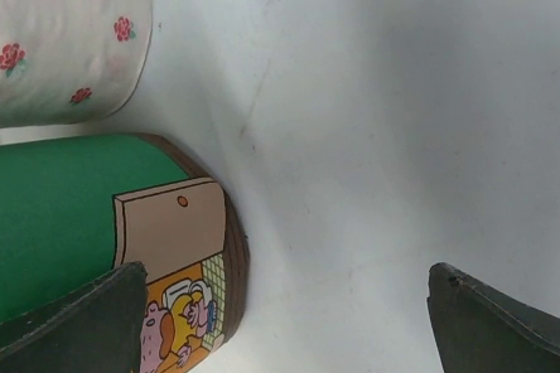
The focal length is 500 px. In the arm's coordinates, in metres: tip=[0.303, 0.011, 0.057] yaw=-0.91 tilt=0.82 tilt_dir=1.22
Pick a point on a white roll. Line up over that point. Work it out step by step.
White roll: pixel (15, 10)
Spot straight below the gripper: (341, 238)
Offset right in the picture ≈ -0.083 m
Offset up in the picture ≈ 0.079 m
Picture right, in the arm's axes = (cos(yaw), sin(yaw)) = (cos(-0.91), sin(-0.91)) = (0.614, -0.790)
Picture up, in the arm's axes = (-sin(yaw), cos(yaw)) = (0.790, 0.614)
Move = offset right × picture right + offset up × picture up = -0.083 × (0.614, -0.790) + 0.079 × (0.790, 0.614) = (0.011, 0.114) m
Target = tip + move = (0.303, 0.011) + (0.011, 0.114) = (0.314, 0.125) m
Distance to move = √(0.011² + 0.114²) = 0.115 m
Lined up to begin with (within 0.02 m)? 0.115 ≥ 0.02, so no
